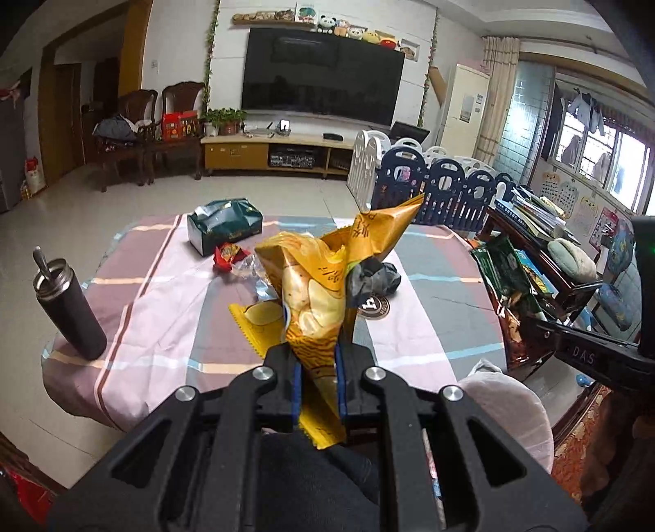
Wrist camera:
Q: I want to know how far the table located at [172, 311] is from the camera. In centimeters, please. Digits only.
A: 37.0
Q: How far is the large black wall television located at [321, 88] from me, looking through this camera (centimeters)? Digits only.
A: 219.6
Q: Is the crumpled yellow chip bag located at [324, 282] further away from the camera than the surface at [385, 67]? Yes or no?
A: no
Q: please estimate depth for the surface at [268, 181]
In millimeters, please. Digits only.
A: 2283
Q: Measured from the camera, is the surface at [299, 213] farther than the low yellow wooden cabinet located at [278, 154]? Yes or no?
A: no
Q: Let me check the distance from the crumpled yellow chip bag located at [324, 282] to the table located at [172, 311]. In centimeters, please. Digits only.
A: 36.4
